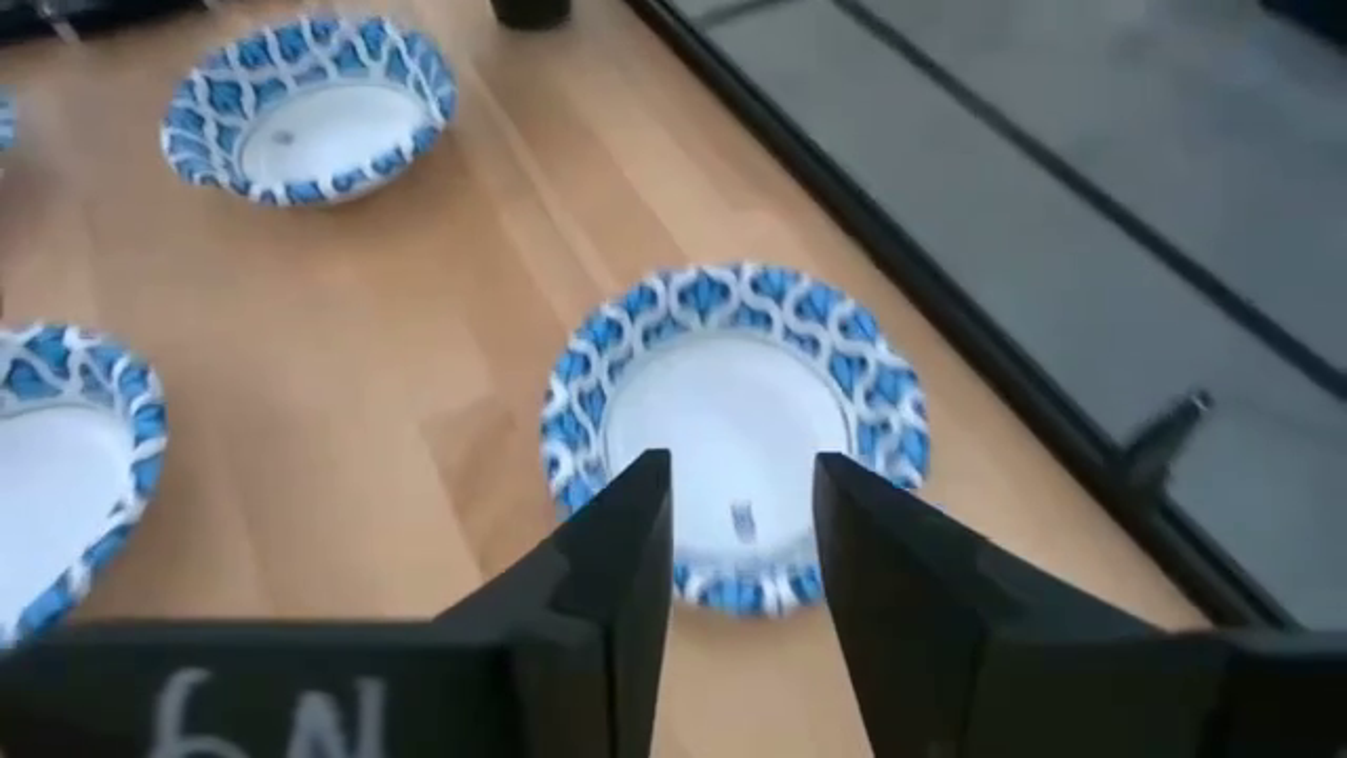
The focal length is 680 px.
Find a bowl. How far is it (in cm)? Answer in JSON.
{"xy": [310, 108], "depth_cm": 50.0}
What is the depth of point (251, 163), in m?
0.471
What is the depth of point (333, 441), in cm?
36.1
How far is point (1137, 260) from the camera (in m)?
1.624
